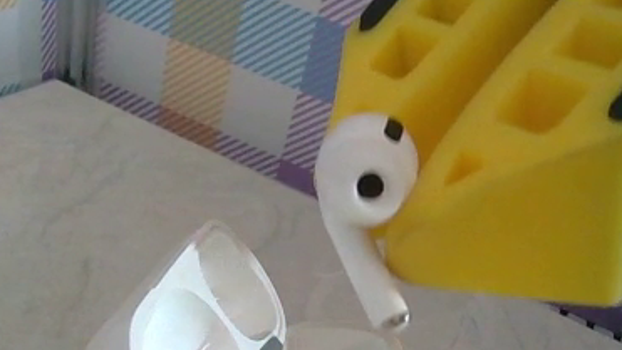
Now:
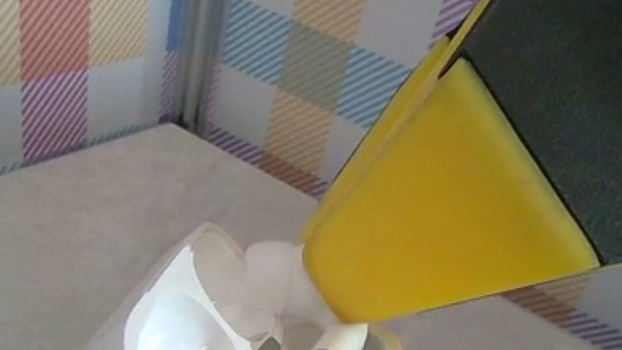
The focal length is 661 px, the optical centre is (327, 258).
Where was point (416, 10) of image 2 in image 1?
out of view
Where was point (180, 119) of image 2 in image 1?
[66, 75]
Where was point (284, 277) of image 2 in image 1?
moved
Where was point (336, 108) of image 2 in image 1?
[233, 56]
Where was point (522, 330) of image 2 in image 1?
hidden
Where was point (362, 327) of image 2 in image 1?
moved
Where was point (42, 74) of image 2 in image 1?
out of view
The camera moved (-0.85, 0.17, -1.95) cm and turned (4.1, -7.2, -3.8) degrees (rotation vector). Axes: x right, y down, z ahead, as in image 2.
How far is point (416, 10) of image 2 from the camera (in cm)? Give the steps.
Same point in image 1: out of view, so can't triangulate
Depth by eye ≈ 71.3 cm
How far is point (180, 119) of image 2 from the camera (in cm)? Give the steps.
Same point in image 1: (66, 75)
Lens distortion: small
Without the rotation = (66, 75) rotated by (-4.1, 7.2, 3.8) degrees = (172, 118)
Shift in x = 172 − 180 = -8 px, too small to triangulate
Depth by eye ≈ 89.9 cm
